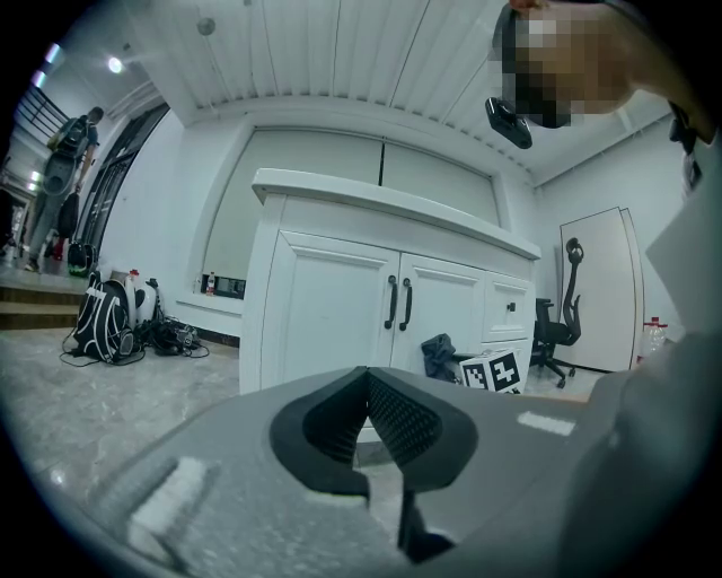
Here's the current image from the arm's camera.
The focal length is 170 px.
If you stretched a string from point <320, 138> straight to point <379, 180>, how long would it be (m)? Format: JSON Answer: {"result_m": 0.901}
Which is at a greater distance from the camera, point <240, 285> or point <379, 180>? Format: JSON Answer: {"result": "point <379, 180>"}
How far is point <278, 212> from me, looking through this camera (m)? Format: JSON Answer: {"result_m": 0.338}
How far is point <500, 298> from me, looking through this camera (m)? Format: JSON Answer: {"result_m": 0.464}
